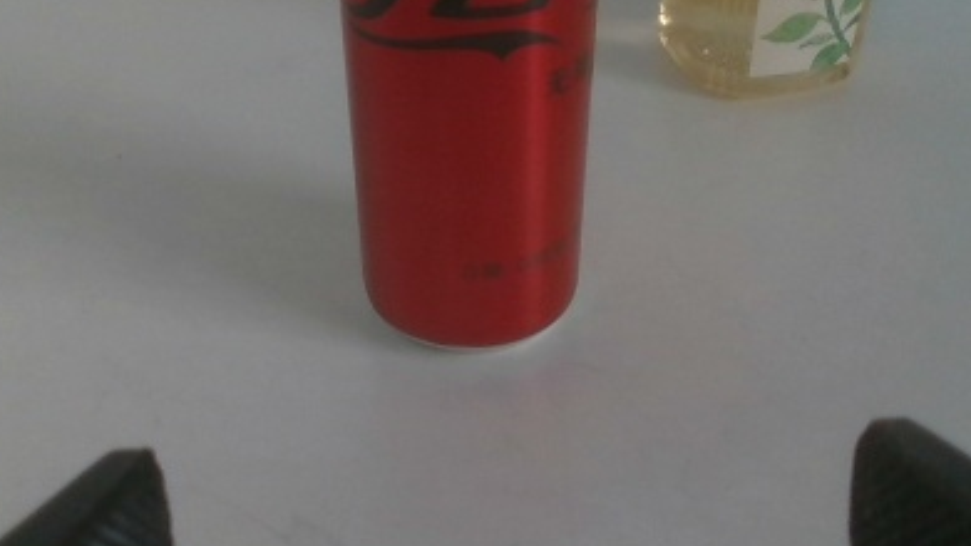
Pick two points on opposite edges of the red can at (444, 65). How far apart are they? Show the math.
Real size ≈ 5.2 cm
Opposite edges: (346, 65), (592, 65)
Size in the image = 592 − 346 = 246 px
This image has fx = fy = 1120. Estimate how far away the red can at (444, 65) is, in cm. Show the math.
Depth = focal length × real size / size in the image = 1120 × 5.2 / 246 = 23.7 cm
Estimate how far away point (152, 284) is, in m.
0.311
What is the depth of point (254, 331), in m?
0.295
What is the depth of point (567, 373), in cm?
28.3
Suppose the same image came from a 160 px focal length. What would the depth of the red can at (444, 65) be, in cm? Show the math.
Depth = focal length × real size / size in the image = 160 × 5.2 / 246 = 3.4 cm
